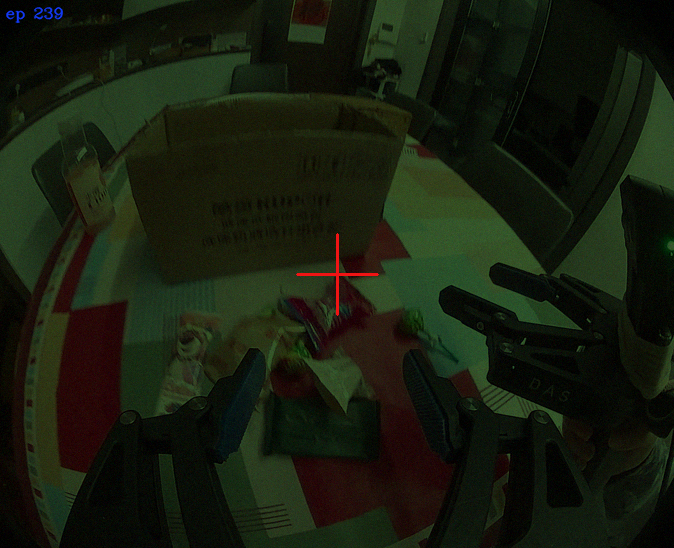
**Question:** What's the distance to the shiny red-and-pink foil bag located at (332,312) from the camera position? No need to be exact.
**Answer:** approx. 0.22 m

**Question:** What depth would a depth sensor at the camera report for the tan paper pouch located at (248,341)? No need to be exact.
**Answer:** approx. 0.18 m

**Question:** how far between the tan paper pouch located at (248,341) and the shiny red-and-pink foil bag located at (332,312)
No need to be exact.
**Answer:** approx. 0.08 m

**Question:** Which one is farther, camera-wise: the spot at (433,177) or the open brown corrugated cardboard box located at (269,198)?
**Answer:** the spot at (433,177)

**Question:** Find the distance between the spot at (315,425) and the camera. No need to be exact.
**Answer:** approx. 0.18 m

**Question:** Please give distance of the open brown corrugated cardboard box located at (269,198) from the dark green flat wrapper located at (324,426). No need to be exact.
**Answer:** approx. 0.19 m

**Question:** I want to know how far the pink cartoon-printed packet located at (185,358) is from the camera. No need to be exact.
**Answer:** approx. 0.19 m

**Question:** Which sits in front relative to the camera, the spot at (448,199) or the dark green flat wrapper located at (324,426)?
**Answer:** the dark green flat wrapper located at (324,426)

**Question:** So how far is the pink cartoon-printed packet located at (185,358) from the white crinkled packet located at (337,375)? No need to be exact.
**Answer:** approx. 0.13 m

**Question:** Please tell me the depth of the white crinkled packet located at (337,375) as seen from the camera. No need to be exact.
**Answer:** approx. 0.18 m

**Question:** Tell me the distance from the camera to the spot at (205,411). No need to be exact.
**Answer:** approx. 0.07 m

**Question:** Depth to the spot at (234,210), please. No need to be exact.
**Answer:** approx. 0.20 m

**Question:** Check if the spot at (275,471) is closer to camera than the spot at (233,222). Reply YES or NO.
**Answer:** YES

